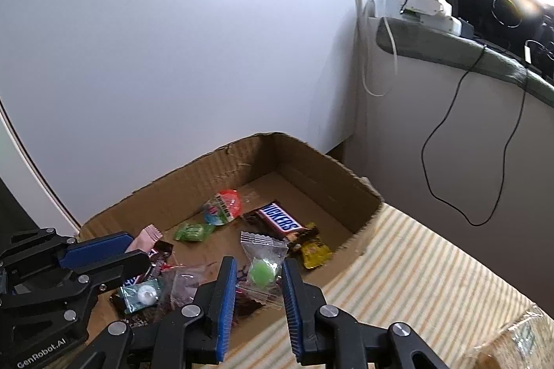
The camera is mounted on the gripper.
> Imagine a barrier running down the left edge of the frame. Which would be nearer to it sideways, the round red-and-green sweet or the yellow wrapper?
the round red-and-green sweet
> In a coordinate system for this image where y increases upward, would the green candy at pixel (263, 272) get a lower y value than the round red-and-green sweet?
yes
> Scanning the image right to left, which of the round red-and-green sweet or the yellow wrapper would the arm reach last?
the round red-and-green sweet
